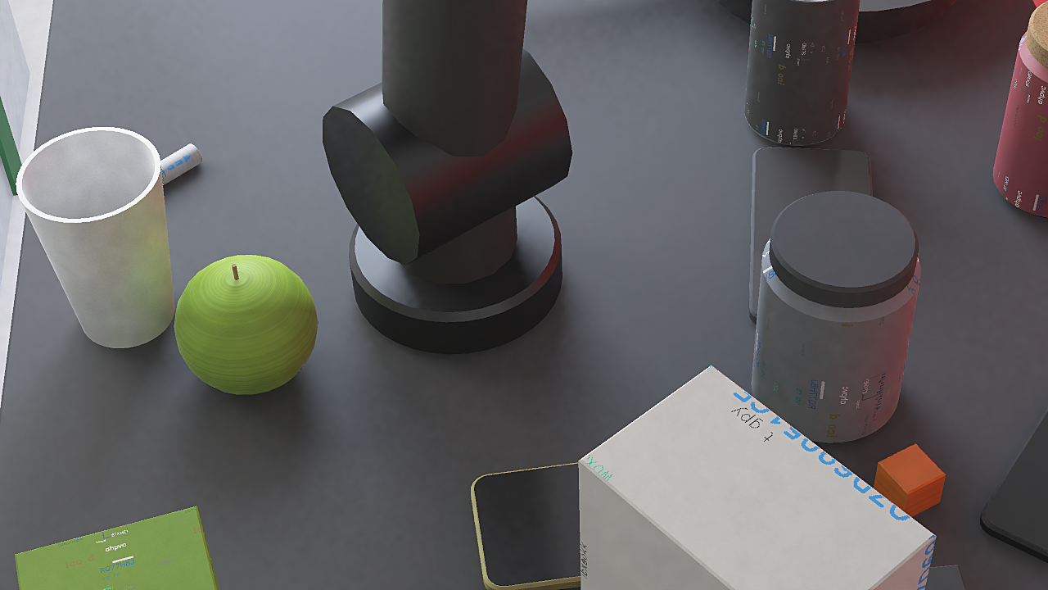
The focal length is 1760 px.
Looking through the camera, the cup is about 972 mm away.
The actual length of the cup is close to 128 mm.
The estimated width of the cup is 70 mm.
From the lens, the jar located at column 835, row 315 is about 898 mm away.
